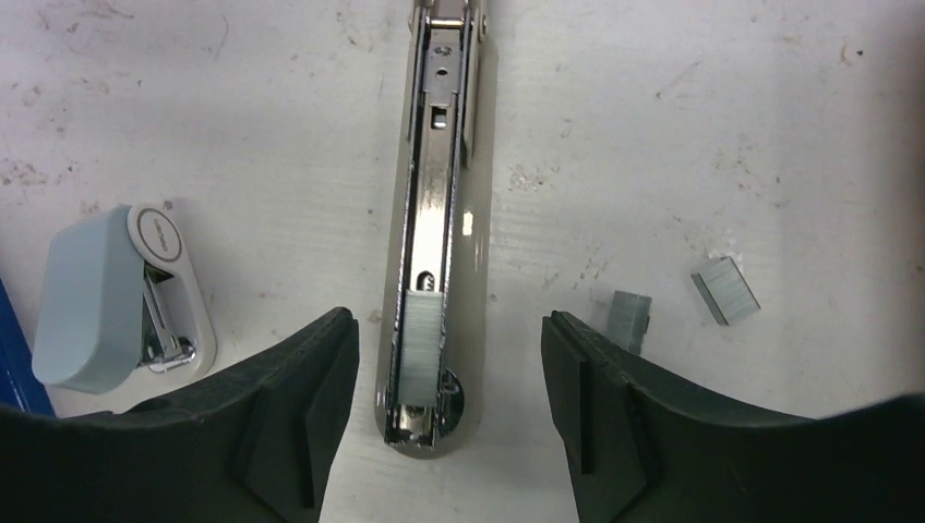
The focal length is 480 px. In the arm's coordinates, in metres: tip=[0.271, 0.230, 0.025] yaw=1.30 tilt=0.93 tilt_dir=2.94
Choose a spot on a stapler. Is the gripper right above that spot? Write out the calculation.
Stapler: at (123, 316)
Going straight down, the gripper lands at: (449, 318)
Gap right in the image ≈ -0.098 m
Gap up in the image ≈ 0.001 m
Image right, in the arm's axes = (cos(yaw), sin(yaw)) = (cos(1.30), sin(1.30)) = (0.267, 0.964)
Image up, in the arm's axes = (-sin(yaw), cos(yaw)) = (-0.964, 0.267)
Move = gap right · image right + gap up · image up = -0.098 · (0.267, 0.964) + 0.001 · (-0.964, 0.267) = (-0.027, -0.094) m
Target = tip + move = (0.271, 0.230) + (-0.027, -0.094) = (0.244, 0.136) m
Distance to move = √((-0.027)² + (-0.094)²) = 0.098 m
Lined up (within 0.02 m)? 0.098 ≥ 0.02, so no
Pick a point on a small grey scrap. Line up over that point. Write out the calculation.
Small grey scrap: at (721, 283)
Going straight down, the gripper lands at: (449, 318)
Gap right in the image ≈ 0.090 m
Gap up in the image ≈ 0.012 m
Image right, in the arm's axes = (cos(yaw), sin(yaw)) = (cos(1.30), sin(1.30)) = (0.267, 0.964)
Image up, in the arm's axes = (-sin(yaw), cos(yaw)) = (-0.964, 0.267)
Move = gap right · image right + gap up · image up = 0.090 · (0.267, 0.964) + 0.012 · (-0.964, 0.267) = (0.012, 0.090) m
Target = tip + move = (0.271, 0.230) + (0.012, 0.090) = (0.283, 0.320) m
Distance to move = √(0.012² + 0.090²) = 0.091 m
Already lined up (within 0.02 m)? 0.091 ≥ 0.02, so no
